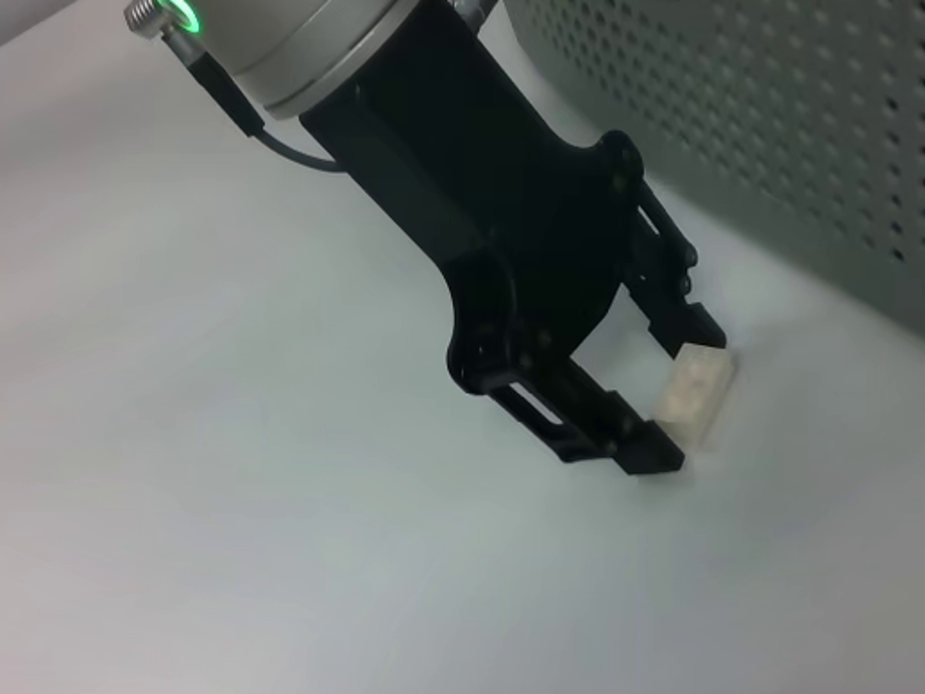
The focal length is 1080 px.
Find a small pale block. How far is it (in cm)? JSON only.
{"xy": [695, 394], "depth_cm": 33.8}
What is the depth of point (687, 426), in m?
0.333
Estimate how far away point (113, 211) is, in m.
0.534
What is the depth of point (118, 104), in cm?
60.2
